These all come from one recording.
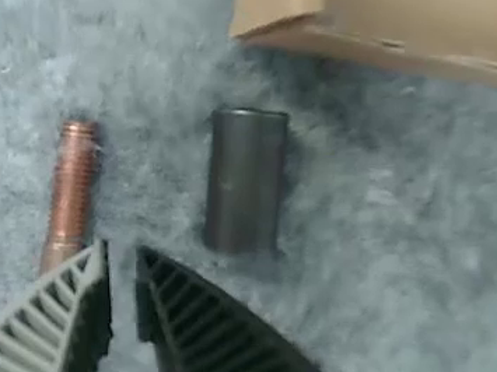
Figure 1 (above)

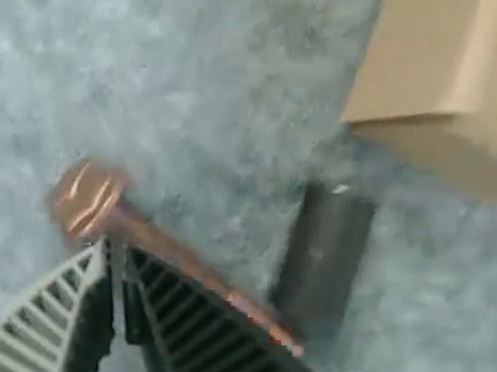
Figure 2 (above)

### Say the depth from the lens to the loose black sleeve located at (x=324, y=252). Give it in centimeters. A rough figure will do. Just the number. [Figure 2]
15

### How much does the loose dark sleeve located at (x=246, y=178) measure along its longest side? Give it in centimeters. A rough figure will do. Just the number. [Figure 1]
3

